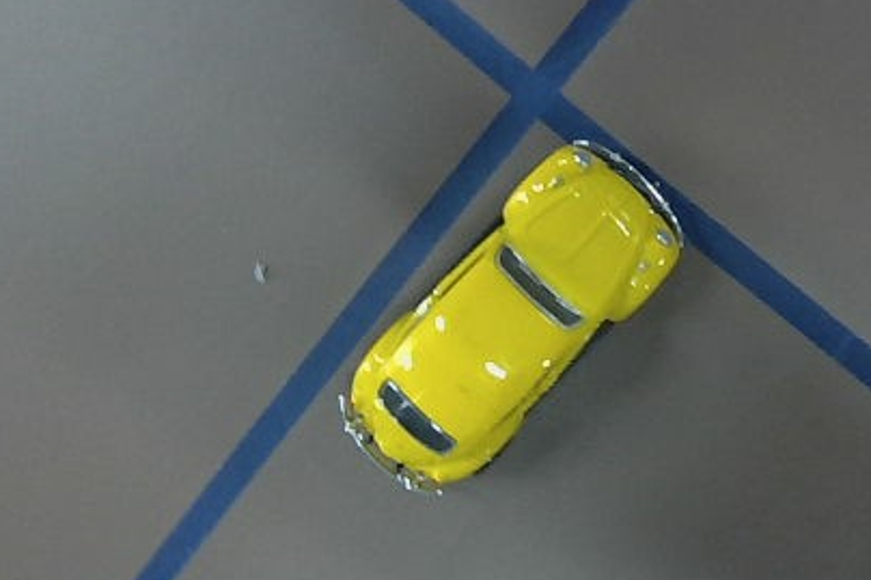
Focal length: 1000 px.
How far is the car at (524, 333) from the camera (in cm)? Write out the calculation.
Physical size ≈ 4.1 cm
Edge pixels: (454, 268), (565, 370)
Size in the image = √((565 - 454)² + (370 - 268)²) = 151 px
Distance from the camera = focal length × physical size / size in the image = 1000 × 4.1 / 151 = 27.2 cm
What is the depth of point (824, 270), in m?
0.297
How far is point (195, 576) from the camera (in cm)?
31.6
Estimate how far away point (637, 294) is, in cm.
27.6
